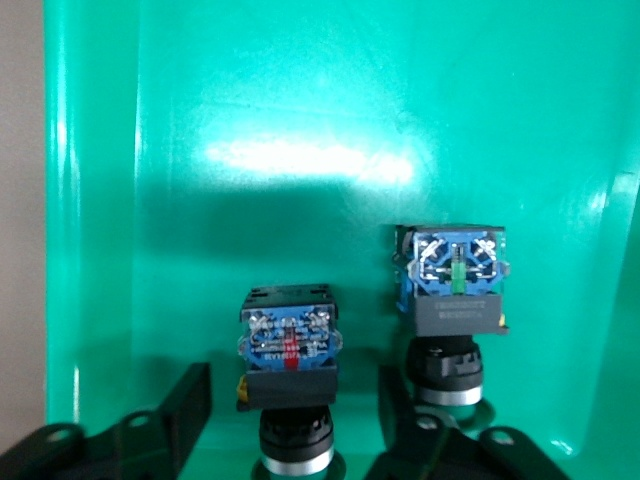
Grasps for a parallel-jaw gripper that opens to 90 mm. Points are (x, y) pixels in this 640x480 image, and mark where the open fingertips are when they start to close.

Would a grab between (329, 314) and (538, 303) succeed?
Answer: No

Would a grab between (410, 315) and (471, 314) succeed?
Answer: No

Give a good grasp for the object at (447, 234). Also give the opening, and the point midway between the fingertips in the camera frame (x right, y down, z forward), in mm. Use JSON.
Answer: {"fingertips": [[369, 319], [509, 310]], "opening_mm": 61, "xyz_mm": [50, 31, 163]}

